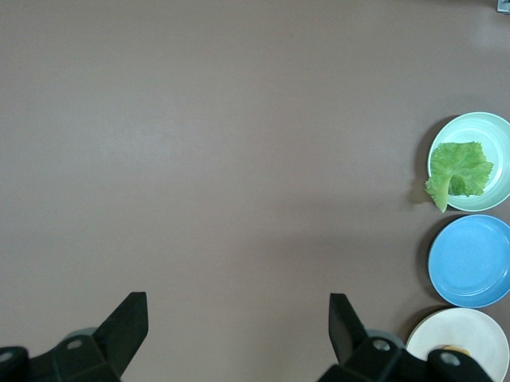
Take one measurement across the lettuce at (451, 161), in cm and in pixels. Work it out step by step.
Real span ≈ 11.7 cm
Edges: (443, 142), (467, 195)
Apparent span = √((467 − 443)² + (195 − 142)²) = 58 px
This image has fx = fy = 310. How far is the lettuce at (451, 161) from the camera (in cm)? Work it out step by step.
Depth = focal length × real span / apparent span = 310 × 11.7 / 58 = 62.5 cm
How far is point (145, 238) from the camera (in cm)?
62.0
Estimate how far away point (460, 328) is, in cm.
66.2
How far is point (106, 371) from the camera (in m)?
0.088
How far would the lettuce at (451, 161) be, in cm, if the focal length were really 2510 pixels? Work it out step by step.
Depth = focal length × real span / apparent span = 2510 × 11.7 / 58 = 506.3 cm
